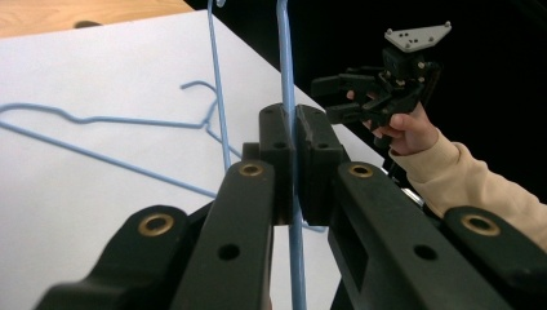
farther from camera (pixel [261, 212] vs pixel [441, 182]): pixel [441, 182]
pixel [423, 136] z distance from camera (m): 0.373
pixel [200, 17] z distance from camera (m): 0.580
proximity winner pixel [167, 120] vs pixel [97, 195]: pixel [97, 195]
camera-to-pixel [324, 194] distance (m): 0.087
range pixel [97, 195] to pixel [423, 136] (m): 0.393
